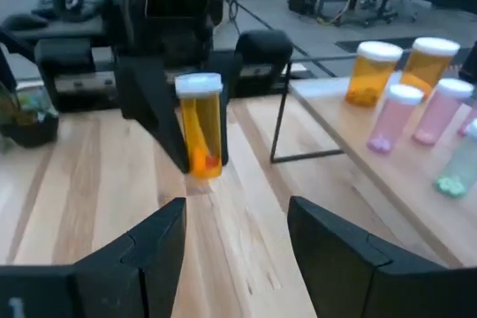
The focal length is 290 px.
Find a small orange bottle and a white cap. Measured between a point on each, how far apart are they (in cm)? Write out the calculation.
Small orange bottle: at (199, 87), depth ≈ 15.3 cm
White cap: at (379, 51), depth ≈ 31.4 cm
Offset across the image ≈ 20.8 cm
Depth offset = 31.4 - 15.3 = 16.1 cm
Straight-line distance = √(offset across the image² + depth offset²) = √(20.8² + 16.1²) = 26.3 cm
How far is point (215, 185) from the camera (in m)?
0.45
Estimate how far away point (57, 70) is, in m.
0.18
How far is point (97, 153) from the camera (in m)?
0.51
